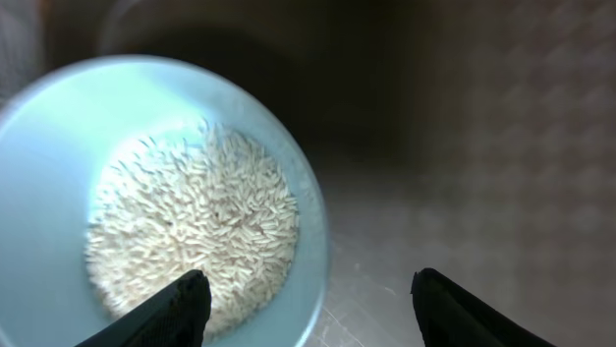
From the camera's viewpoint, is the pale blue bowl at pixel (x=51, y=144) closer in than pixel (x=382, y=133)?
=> yep
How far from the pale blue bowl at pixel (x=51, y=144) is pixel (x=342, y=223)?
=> around 11.8 cm
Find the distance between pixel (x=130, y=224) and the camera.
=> around 13.6 cm
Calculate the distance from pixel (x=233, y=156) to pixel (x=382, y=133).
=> around 6.7 cm
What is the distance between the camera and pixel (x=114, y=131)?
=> around 13.0 cm
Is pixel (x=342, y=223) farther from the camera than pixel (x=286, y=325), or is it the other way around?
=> pixel (x=342, y=223)
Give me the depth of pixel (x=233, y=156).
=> around 13.6 cm
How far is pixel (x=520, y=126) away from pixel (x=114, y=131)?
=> around 17.6 cm
